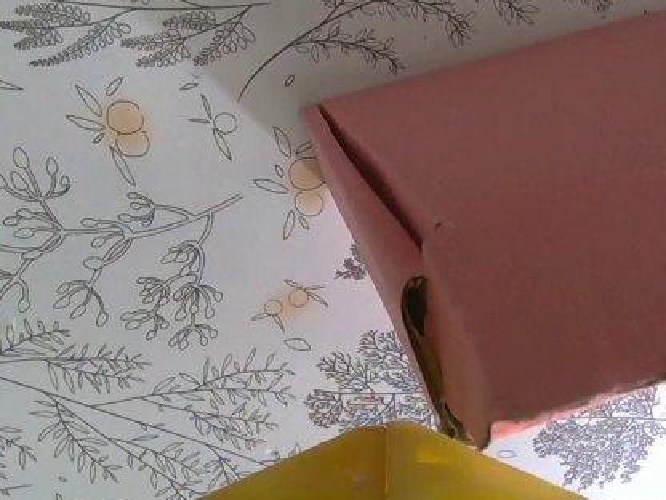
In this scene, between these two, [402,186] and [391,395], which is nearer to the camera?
[402,186]

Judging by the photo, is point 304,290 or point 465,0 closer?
point 465,0

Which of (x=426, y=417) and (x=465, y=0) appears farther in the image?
(x=426, y=417)

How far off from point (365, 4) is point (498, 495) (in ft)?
0.51

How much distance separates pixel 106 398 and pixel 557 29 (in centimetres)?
19.6

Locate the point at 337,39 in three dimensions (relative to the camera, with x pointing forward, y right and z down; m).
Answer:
(0.190, 0.001, -0.065)

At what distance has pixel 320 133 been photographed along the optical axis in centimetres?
17.3

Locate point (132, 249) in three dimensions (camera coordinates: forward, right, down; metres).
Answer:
(0.204, -0.064, 0.000)

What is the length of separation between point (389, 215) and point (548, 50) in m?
0.10

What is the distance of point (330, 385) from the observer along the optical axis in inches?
9.03

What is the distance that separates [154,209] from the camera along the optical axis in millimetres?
200

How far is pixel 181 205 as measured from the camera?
20.1 cm

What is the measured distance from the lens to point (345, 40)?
19.0 cm

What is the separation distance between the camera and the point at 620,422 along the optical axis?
0.831 ft

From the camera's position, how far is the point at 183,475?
9.20 inches

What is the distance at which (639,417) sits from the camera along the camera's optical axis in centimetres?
25.4

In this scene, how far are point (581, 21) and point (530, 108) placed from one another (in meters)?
0.07
